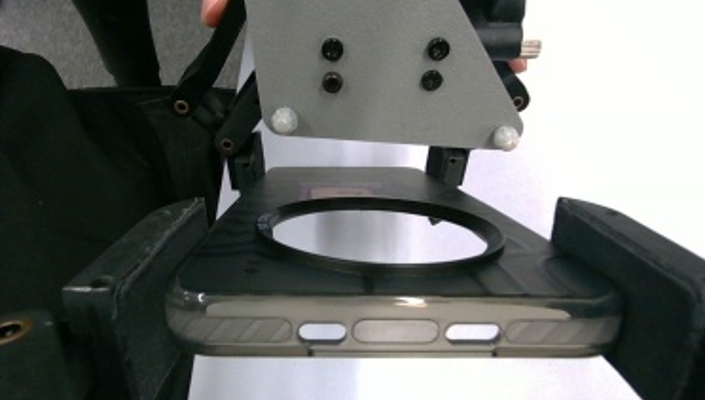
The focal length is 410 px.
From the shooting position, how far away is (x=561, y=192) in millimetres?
272

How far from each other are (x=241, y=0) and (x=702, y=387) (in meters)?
0.14

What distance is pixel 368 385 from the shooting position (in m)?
0.22

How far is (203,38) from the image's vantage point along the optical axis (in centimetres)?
104.5

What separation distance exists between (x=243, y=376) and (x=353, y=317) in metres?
0.18

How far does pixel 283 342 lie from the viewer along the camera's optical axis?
0.218 feet

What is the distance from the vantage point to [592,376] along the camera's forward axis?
0.23 metres

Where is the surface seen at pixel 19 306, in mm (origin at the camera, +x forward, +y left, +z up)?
(215, 178, -57)

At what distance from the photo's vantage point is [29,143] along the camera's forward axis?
249 millimetres

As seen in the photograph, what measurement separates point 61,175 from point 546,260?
0.28 metres

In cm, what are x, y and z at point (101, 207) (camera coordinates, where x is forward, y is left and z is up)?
(26.3, 16.3, -0.5)

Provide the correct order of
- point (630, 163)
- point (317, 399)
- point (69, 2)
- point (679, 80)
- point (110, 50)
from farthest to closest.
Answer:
point (69, 2) → point (110, 50) → point (679, 80) → point (630, 163) → point (317, 399)

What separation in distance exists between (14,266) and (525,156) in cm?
31.5

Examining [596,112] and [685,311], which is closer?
[685,311]

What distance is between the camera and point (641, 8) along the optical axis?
0.33 metres

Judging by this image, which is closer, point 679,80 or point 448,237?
point 448,237

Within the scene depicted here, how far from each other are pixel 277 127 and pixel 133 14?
42.9cm

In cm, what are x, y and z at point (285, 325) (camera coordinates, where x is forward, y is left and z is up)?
(6.6, 1.1, -2.0)

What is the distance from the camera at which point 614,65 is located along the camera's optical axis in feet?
1.02

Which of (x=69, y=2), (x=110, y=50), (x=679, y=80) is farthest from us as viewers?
(x=69, y=2)

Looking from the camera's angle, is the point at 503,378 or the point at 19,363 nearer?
the point at 19,363

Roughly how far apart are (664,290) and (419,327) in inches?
1.53

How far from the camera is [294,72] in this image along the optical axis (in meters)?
0.09
